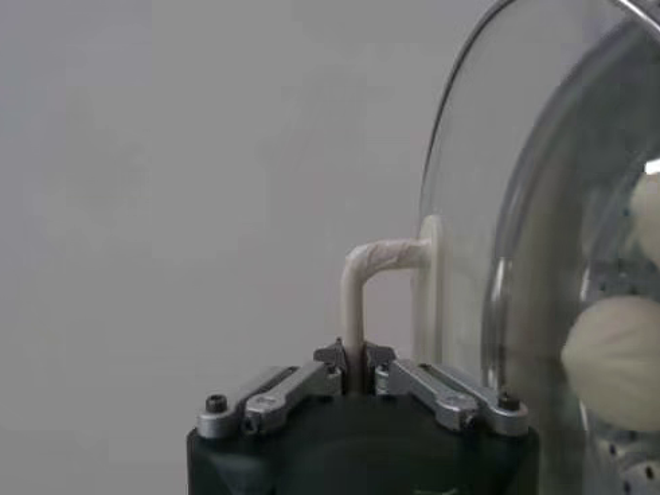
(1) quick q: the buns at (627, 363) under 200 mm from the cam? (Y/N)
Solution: N
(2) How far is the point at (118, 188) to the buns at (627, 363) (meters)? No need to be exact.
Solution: About 0.55 m
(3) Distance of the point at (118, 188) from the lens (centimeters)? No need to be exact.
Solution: About 55 cm
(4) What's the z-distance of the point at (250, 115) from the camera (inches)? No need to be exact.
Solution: About 23 in
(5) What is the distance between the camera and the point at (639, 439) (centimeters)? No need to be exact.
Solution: About 26 cm
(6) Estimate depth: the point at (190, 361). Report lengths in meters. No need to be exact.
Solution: About 0.52 m
